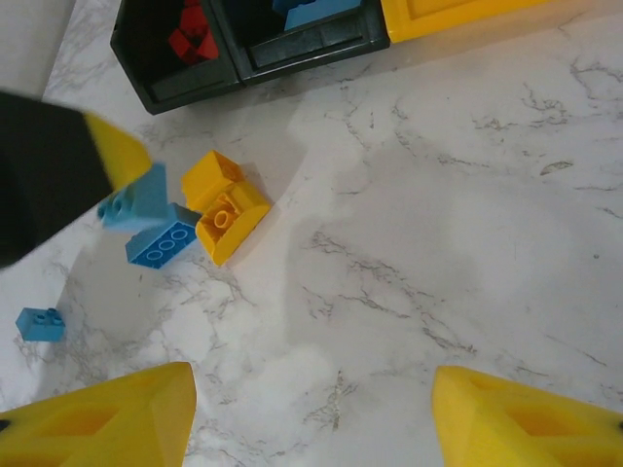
Using the small blue brick at (41, 323) as the anchor, which vertical direction in the image is the blue bin at (307, 53)? Answer up or down.

up

Along the horizontal axis, is the small blue brick at (41, 323) to the left of the gripper?

Yes.

Which object has the larger distance to the gripper's fingertips, the red bin at (175, 92) or the yellow bin at (458, 15)?

red bin

Going by the image alone, is the yellow bin at (458, 15) on the right or the left of the blue bin at (307, 53)?

right

